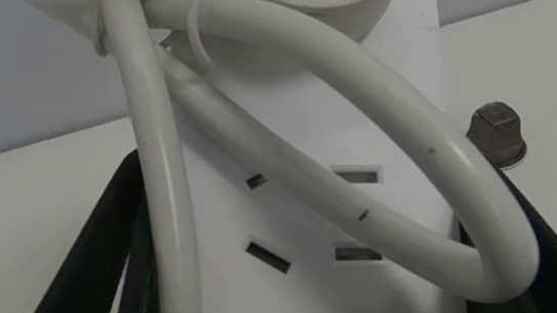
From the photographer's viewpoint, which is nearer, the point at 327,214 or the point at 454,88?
the point at 327,214

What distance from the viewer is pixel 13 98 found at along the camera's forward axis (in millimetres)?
438

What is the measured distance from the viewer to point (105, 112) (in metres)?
0.47

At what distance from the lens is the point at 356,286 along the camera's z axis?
0.11m

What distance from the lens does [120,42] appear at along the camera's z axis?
109 millimetres

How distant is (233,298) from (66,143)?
37.6cm

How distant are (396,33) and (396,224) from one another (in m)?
0.04

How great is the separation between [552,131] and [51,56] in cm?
31.5

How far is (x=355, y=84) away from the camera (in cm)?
9.1

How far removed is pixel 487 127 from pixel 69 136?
0.28 meters

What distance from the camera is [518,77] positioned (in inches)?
17.58

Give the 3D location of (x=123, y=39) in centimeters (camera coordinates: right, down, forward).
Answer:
(-2.6, -1.9, 10.9)

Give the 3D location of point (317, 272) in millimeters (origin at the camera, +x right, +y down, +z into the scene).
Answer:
(7, 20, 115)

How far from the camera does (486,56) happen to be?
1.540 feet

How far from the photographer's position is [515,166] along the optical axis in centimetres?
38.6

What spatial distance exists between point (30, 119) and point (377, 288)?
0.39m

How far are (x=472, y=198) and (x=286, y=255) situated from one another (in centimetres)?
3.9

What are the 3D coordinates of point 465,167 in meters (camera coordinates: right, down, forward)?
(0.024, 0.001, 0.088)

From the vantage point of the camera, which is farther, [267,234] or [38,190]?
[38,190]

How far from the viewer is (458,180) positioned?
0.09 meters
